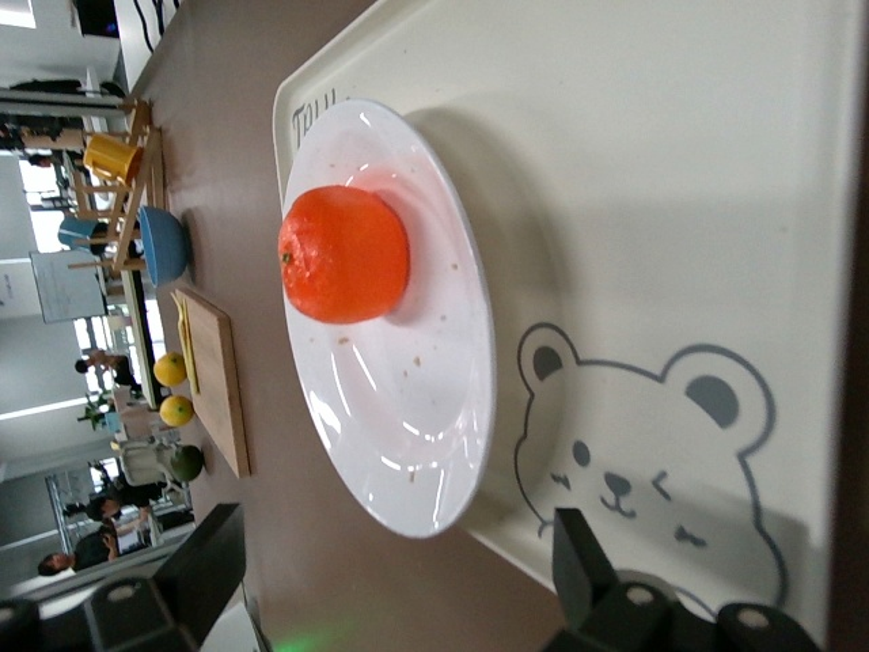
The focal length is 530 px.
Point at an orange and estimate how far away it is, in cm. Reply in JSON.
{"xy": [342, 241], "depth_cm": 25.5}
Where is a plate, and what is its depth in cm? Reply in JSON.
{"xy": [399, 383], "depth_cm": 31.7}
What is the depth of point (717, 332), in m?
0.158
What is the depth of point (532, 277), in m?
0.220
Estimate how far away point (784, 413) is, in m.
0.146
